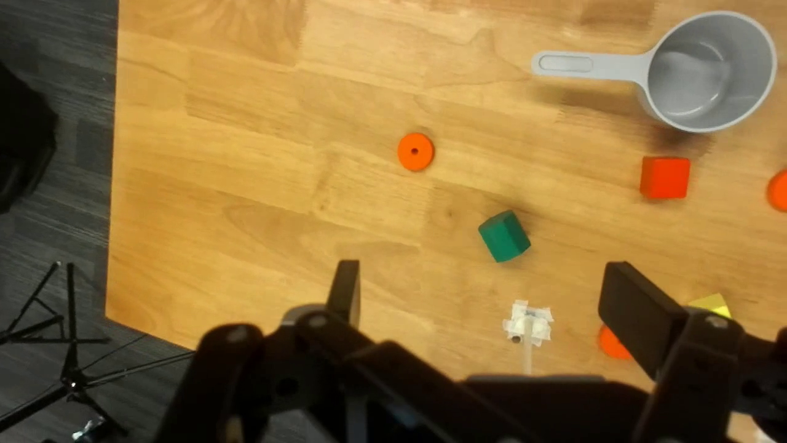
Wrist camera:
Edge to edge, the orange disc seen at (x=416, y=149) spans 1.4 inches.
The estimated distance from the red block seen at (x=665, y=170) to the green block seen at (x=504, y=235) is 5.6 inches.
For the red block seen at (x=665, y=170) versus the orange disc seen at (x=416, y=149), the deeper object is the orange disc.
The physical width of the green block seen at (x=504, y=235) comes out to 1.4 inches.
